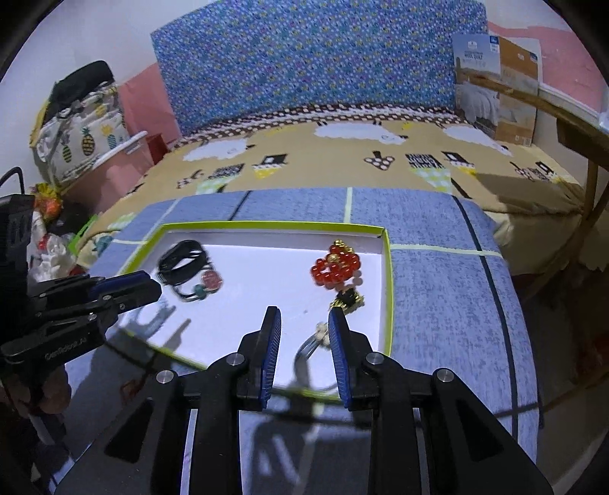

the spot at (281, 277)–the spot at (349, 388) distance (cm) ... 15.9
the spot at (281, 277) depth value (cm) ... 22.2
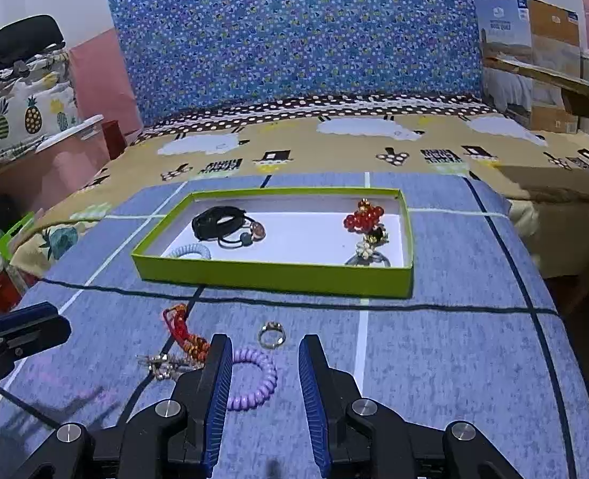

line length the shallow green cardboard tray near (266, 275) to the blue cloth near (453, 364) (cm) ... 17.2
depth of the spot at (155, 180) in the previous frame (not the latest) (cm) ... 71.8
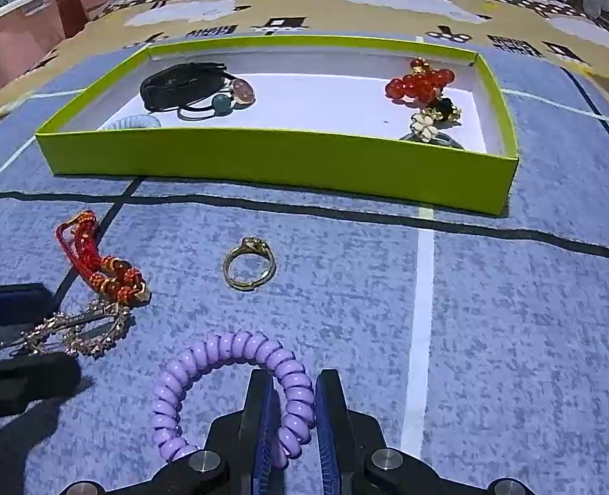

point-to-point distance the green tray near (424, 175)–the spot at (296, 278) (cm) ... 7.3
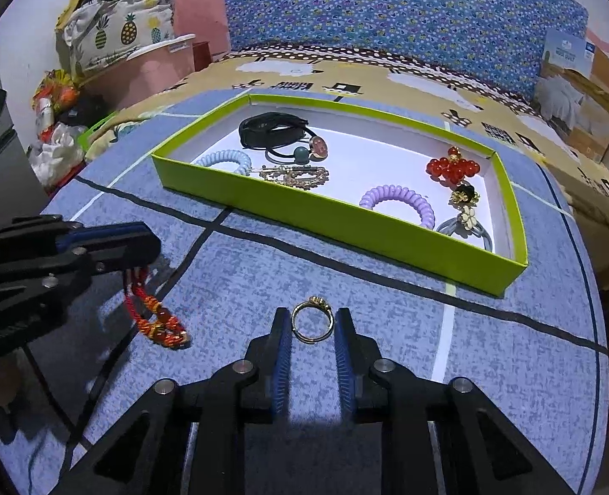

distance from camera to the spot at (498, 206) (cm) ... 16.7
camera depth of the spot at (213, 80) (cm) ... 67.5
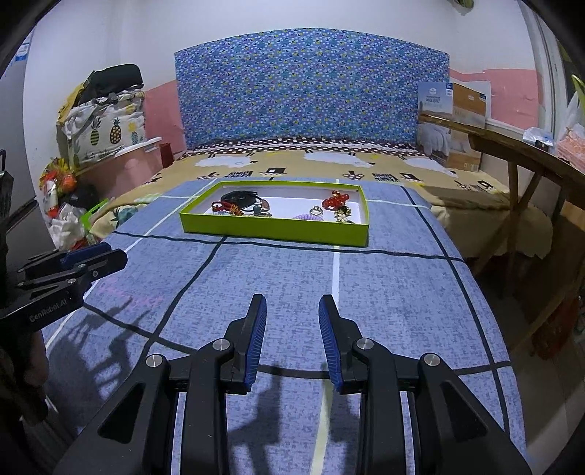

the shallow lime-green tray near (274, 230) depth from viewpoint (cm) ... 29.4
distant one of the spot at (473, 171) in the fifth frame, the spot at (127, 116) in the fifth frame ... spot at (473, 171) in the fifth frame
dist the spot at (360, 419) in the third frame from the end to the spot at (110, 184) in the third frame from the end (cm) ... 19.3
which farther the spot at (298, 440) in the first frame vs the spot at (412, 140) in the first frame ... spot at (412, 140) in the first frame
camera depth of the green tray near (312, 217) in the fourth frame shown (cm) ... 15.0
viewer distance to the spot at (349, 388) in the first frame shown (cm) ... 6.8
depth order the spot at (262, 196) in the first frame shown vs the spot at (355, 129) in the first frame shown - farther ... spot at (355, 129) in the first frame shown
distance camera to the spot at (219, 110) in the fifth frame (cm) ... 129.7
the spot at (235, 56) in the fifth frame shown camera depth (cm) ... 106.7
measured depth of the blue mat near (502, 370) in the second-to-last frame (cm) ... 9.9
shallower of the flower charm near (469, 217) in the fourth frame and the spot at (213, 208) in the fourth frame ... flower charm near (469, 217) in the fourth frame
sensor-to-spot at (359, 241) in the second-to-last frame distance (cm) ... 14.8
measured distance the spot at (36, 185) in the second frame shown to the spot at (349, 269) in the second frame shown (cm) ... 122.5
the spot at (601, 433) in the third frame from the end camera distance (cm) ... 9.9
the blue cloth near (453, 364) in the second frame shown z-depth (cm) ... 20.6
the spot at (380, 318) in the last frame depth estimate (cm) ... 18.7
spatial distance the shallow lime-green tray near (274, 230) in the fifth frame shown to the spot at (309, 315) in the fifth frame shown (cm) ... 13.4
